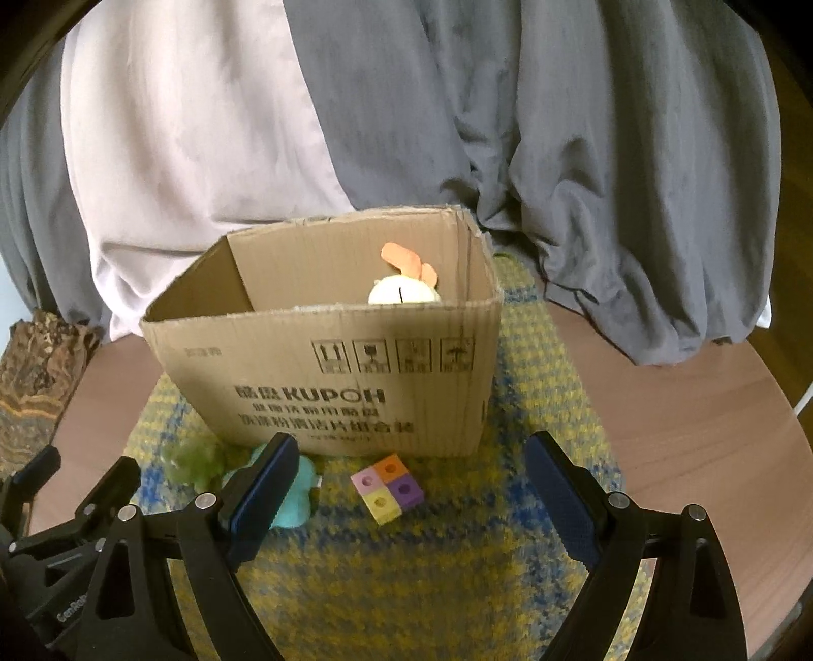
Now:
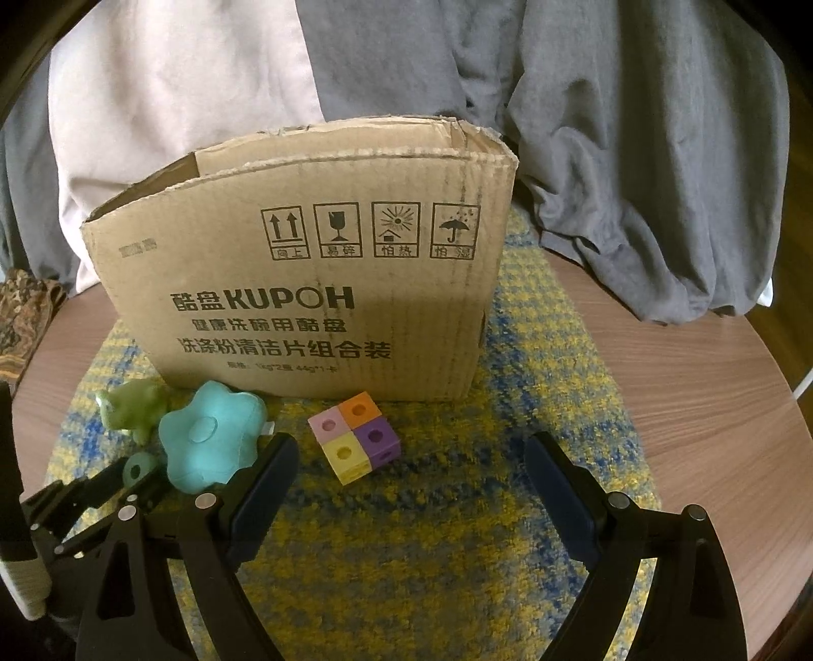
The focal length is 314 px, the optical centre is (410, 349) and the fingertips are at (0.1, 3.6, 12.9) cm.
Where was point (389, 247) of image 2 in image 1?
[410, 366]
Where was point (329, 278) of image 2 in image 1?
[366, 384]
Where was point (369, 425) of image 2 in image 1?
[399, 480]
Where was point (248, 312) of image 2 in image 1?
[302, 402]
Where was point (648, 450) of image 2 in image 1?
[633, 488]
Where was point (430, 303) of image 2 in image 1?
[442, 399]
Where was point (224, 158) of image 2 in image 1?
[255, 244]
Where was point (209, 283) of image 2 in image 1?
[268, 382]
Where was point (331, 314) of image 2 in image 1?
[368, 405]
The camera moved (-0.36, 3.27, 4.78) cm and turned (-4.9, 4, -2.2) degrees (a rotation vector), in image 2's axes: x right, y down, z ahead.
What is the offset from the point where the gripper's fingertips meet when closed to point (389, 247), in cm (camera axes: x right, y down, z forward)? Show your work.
In image 1: (410, 366)
Lens distortion: small
Corrected for the turn = (410, 366) rotated by (4.9, -4, 2.2) degrees = (388, 339)
Disparity in y = 339 − 247 = 92 px
Pixels from centre = 339 − 349 = -10 px
Depth = (focal length × move down − pixels from centre × move ahead) / disparity = (314 × 3.27 − (-10) × 4.78) / 92 = (1026.78 − (-47.8)) / 92 = 1074.58 / 92 = 11.7 cm
Right of the camera ≈ -0.8 cm
Down from the camera ≈ -4.0 cm
Offset = (right, down, depth) − fingertips = (-0.8, -4.0, 11.7) − (0.1, 3.6, 12.9) = (-0.9, -7.6, -1.2) cm
Is that point where the fingertips would close? no
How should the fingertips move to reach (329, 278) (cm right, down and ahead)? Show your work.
In image 1: (366, 384)
Lens distortion: small
Corrected for the turn = (366, 384) rotated by (4.9, -4, 2.2) degrees = (343, 355)
Disparity in y = 355 − 278 = 77 px
Pixels from centre = 355 − 349 = 6 px
Depth = (focal length × move down − pixels from centre × move ahead) / disparity = (314 × 3.27 − 6 × 4.78) / 77 = (1026.78 − 28.68) / 77 = 998.1 / 77 = 13.0 cm
Right of the camera ≈ -3.5 cm
Down from the camera ≈ -3.1 cm
Offset = (right, down, depth) − fingertips = (-3.5, -3.1, 13.0) − (0.1, 3.6, 12.9) = (-3.6, -6.7, 0.1) cm
Is that point where the fingertips would close? no
